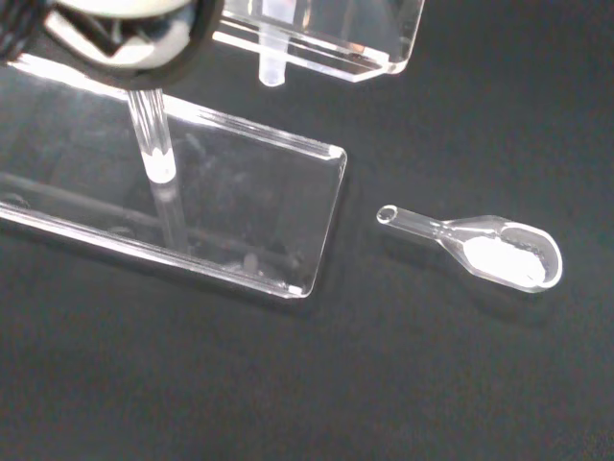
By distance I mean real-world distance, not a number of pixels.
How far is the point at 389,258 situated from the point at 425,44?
157mm

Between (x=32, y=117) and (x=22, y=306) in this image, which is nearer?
(x=22, y=306)

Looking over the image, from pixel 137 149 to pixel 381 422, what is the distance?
0.659 feet

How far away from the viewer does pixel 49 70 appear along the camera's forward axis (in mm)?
349

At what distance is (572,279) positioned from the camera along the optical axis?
0.343 metres

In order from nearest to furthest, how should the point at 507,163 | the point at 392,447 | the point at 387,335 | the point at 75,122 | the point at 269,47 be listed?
1. the point at 269,47
2. the point at 392,447
3. the point at 387,335
4. the point at 75,122
5. the point at 507,163

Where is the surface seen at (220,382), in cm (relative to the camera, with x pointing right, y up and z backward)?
(-4.5, -7.6, -29.5)

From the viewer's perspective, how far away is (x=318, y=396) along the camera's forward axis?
29.9 centimetres

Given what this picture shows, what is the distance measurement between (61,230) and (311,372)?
0.152m

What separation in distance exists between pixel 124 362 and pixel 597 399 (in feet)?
0.817

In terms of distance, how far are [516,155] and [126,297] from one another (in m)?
0.248

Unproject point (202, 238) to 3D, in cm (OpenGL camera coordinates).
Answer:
(-5.9, -0.4, -32.2)

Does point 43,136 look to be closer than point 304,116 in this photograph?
Yes

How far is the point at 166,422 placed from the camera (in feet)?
0.935

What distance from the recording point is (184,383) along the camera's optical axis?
0.961ft

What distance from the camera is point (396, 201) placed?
34.7cm

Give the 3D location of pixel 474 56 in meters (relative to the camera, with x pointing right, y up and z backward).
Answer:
(0.110, 0.118, -0.396)

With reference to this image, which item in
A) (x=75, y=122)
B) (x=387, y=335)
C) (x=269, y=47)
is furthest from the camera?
(x=75, y=122)

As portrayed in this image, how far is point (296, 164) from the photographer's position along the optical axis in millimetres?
347

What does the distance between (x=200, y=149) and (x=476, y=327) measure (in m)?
0.186

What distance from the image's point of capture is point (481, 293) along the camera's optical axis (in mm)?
332

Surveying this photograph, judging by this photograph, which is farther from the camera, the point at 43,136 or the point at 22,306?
the point at 43,136

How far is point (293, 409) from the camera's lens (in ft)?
0.968
